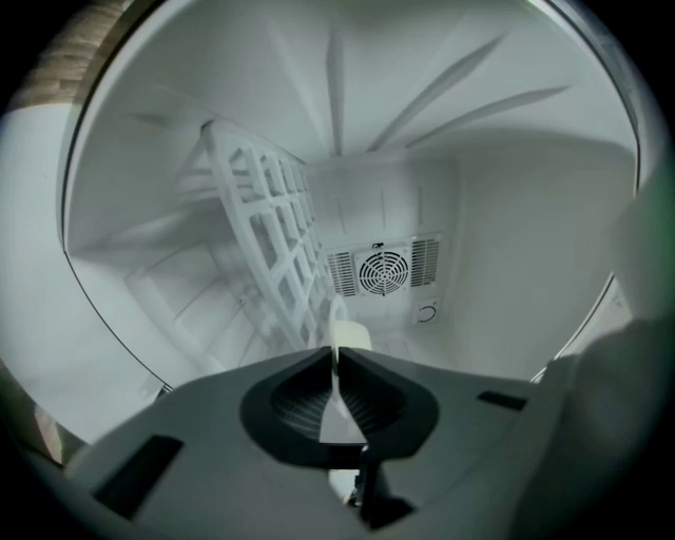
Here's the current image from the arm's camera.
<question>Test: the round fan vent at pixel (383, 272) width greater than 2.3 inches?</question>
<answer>yes</answer>
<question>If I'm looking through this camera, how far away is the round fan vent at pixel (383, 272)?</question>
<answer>248 millimeters</answer>
